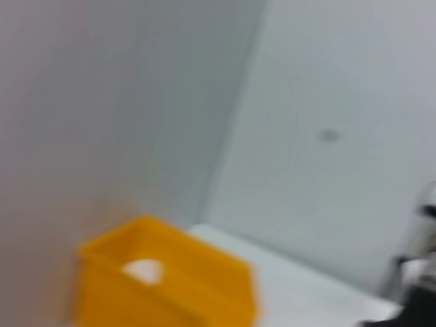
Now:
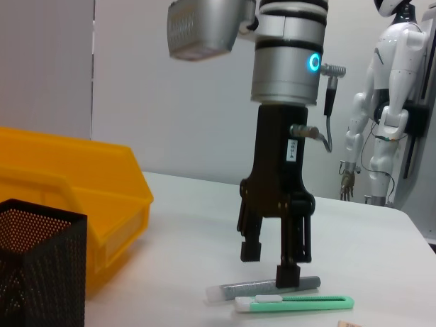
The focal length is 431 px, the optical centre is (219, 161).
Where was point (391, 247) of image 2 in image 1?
out of view
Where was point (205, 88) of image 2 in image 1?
[322, 181]
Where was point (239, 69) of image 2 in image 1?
[358, 172]
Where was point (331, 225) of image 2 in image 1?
out of view
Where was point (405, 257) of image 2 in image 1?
out of view
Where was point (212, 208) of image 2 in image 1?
[310, 307]
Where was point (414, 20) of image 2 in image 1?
out of view
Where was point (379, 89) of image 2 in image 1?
out of view
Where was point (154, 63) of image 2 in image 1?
[279, 150]
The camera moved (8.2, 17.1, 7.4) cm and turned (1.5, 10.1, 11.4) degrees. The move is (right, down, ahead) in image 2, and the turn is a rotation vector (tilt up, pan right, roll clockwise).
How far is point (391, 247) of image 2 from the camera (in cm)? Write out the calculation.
In image 1: out of view, so can't triangulate
Depth ≈ 60.4 cm
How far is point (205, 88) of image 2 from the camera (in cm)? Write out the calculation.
In image 1: (322, 181)
Lens distortion: small
Corrected for the turn = (322, 181) rotated by (-1.5, -10.1, -11.4) degrees = (248, 179)
Disparity in y = 179 - 88 = 91 px
Pixels from centre = 179 - 161 = 18 px
Depth = (focal length · move down - pixels from centre · move ahead) / disparity = (431 · 17.1 - 18 · 7.4) / 91 = (7370.1 - 133.2) / 91 = 7236.9 / 91 = 79.5 cm
